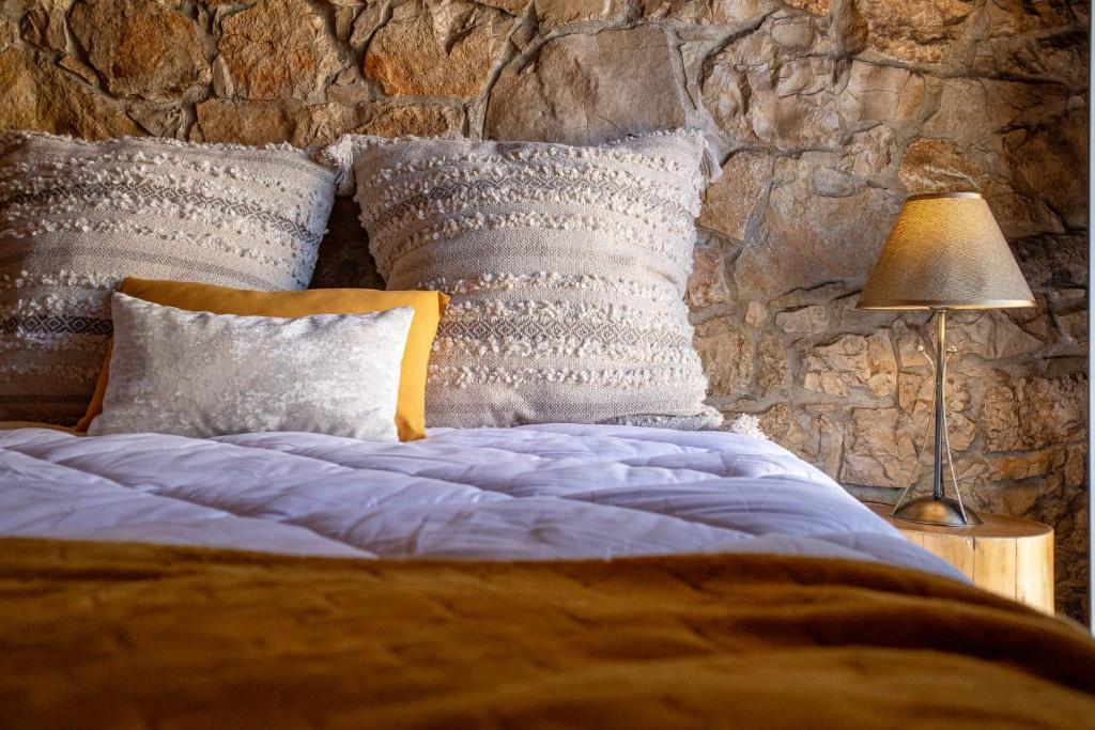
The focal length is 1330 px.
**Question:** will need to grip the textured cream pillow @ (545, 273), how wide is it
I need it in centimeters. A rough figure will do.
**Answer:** approx. 57 centimeters

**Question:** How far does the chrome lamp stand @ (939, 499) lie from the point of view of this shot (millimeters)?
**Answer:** approx. 2333 millimeters

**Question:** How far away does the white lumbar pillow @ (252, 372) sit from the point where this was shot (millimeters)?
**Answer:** approx. 1987 millimeters

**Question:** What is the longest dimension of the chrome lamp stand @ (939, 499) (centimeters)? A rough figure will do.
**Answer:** approx. 37 centimeters

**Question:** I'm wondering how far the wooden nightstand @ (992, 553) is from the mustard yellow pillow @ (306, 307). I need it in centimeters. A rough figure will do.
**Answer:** approx. 120 centimeters

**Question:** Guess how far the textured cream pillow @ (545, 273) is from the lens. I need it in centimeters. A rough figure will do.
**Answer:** approx. 223 centimeters

